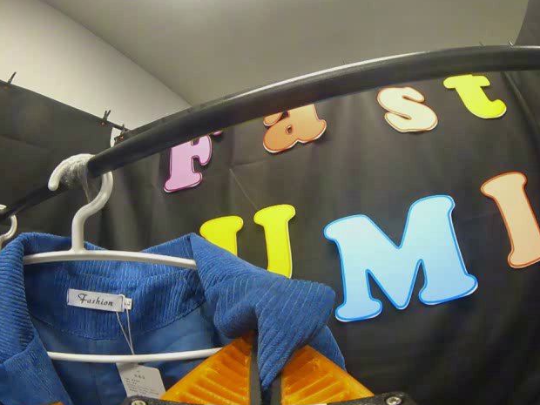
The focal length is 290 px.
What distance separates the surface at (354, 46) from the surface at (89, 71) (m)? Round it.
I get 2.22 m.

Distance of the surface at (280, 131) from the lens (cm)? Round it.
I'd say 99 cm.

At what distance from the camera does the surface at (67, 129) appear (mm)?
1018 mm from the camera.

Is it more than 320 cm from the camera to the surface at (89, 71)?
No

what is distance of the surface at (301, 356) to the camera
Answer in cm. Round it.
Maybe 11 cm.

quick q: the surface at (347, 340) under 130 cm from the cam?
Yes

